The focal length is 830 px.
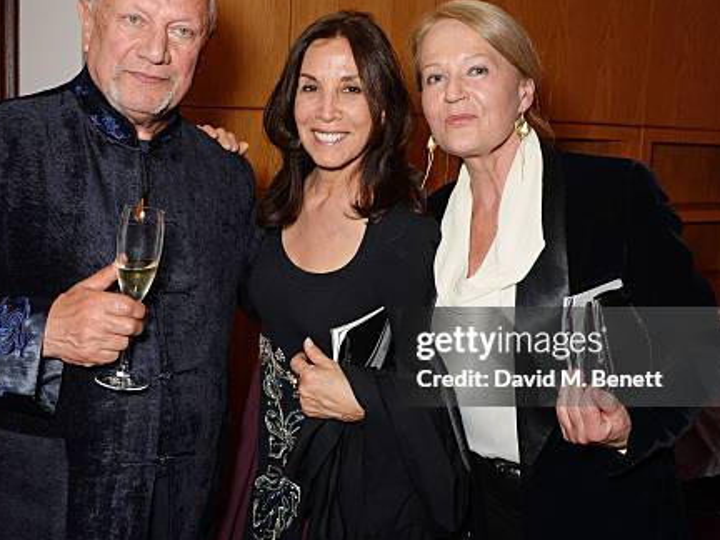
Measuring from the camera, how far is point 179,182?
1.56 meters

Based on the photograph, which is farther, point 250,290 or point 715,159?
point 715,159

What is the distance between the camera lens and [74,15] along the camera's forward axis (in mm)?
3471

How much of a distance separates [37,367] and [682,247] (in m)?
1.13

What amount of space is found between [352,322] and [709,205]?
3.69 meters

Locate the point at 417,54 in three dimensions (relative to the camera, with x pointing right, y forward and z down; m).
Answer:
(0.12, 1.72, -0.45)

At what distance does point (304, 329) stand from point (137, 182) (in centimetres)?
45

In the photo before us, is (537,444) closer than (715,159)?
Yes

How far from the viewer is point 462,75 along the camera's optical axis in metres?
1.62

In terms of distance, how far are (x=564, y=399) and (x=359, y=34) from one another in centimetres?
88

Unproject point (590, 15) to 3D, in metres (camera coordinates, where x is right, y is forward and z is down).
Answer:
(0.98, 3.56, -1.08)

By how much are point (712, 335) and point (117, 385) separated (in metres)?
1.06

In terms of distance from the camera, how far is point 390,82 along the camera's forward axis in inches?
69.6

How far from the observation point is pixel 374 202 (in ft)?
5.78

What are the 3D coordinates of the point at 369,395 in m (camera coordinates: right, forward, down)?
(0.02, 1.61, 0.24)

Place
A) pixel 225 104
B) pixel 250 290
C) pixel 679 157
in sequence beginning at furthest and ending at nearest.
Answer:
pixel 679 157, pixel 225 104, pixel 250 290

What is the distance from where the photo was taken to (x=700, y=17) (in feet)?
12.9

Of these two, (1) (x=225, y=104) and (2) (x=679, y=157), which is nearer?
(1) (x=225, y=104)

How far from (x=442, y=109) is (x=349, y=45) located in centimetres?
27

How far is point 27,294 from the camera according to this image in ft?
4.51

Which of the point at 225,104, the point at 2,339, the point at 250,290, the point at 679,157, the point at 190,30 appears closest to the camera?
the point at 2,339

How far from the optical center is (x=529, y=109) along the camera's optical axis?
171 centimetres

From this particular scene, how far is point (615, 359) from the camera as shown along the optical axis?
153 cm
